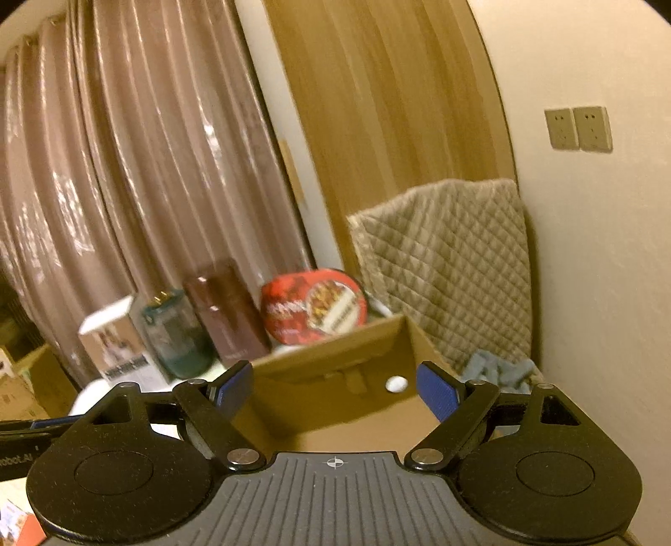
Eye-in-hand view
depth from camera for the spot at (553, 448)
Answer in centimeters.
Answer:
5.1
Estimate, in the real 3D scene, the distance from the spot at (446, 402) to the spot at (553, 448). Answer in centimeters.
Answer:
5.0
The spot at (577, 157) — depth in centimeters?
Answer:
46.3
